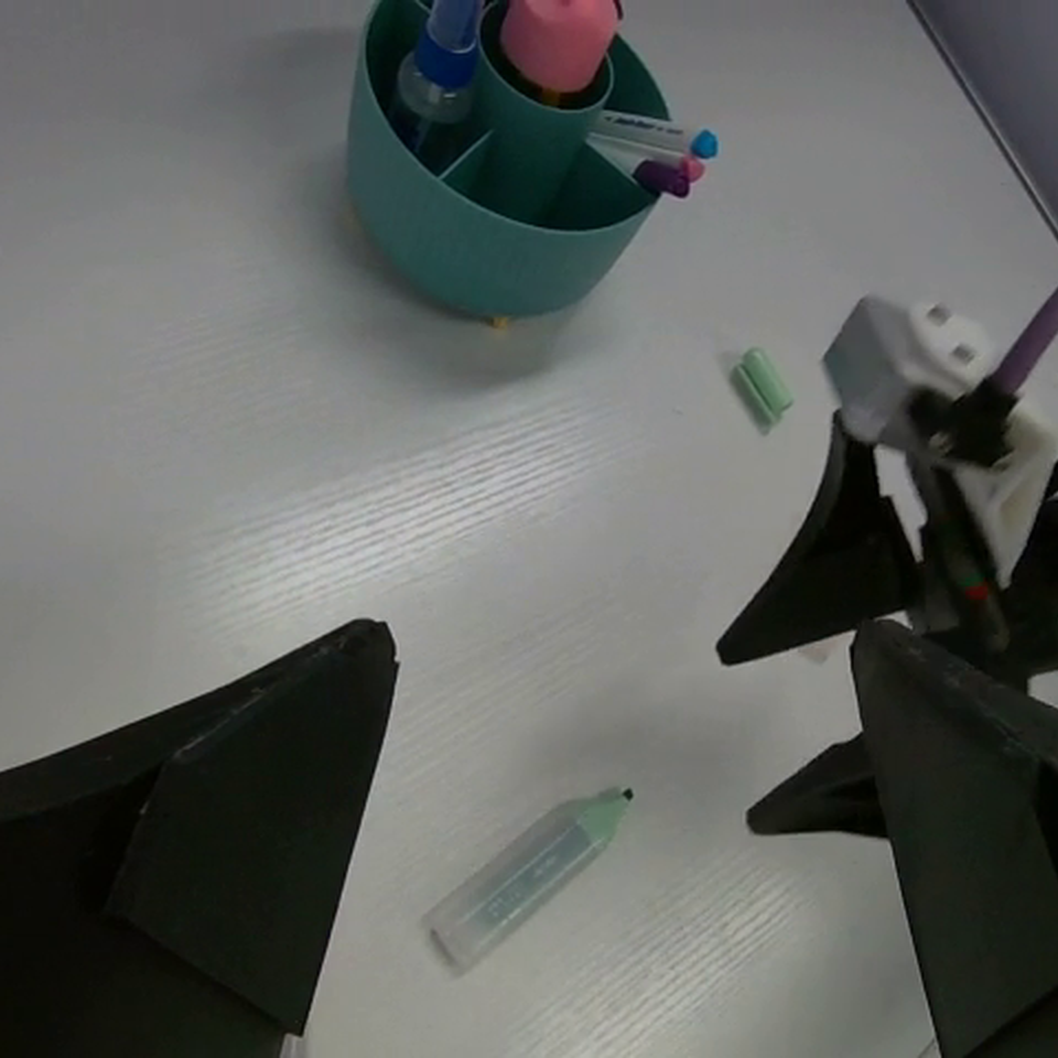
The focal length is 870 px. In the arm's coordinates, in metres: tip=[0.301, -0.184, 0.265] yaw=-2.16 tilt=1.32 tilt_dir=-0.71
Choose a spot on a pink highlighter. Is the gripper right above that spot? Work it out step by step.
Pink highlighter: pixel (556, 42)
Going straight down, the gripper lands at: (399, 796)
Gap right in the picture ≈ 0.009 m
Gap up in the picture ≈ 0.276 m
Picture right, in the arm's axes = (cos(yaw), sin(yaw)) = (cos(-2.16), sin(-2.16)) = (-0.556, -0.831)
Picture up, in the arm's axes = (-sin(yaw), cos(yaw)) = (0.831, -0.556)
Move = gap right × picture right + gap up × picture up = 0.009 × (-0.556, -0.831) + 0.276 × (0.831, -0.556) = (0.224, -0.161) m
Goal = tip + move = (0.301, -0.184) + (0.224, -0.161) = (0.525, -0.345) m
Length of the move = √(0.224² + (-0.161)²) = 0.276 m
Lined up (within 0.02 m)? 0.276 ≥ 0.02, so no
